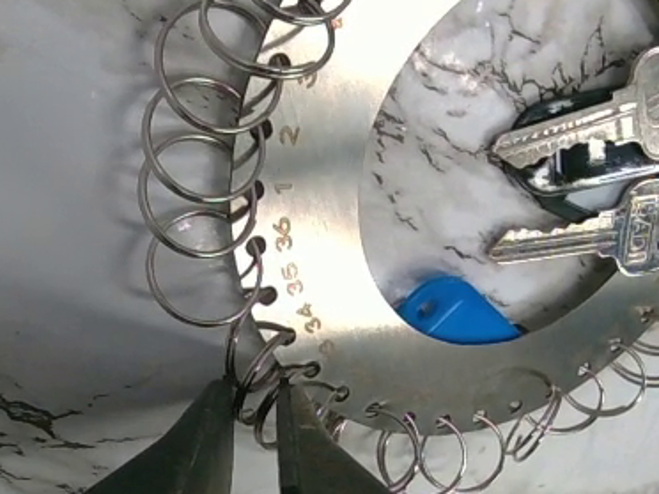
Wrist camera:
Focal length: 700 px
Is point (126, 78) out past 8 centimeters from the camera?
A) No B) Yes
B
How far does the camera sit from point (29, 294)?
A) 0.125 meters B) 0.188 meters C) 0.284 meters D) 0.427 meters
A
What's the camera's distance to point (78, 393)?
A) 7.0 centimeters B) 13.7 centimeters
B
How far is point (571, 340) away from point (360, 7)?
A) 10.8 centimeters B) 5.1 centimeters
A
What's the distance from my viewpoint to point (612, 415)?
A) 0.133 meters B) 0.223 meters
B
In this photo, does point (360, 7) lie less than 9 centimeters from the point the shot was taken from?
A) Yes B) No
B
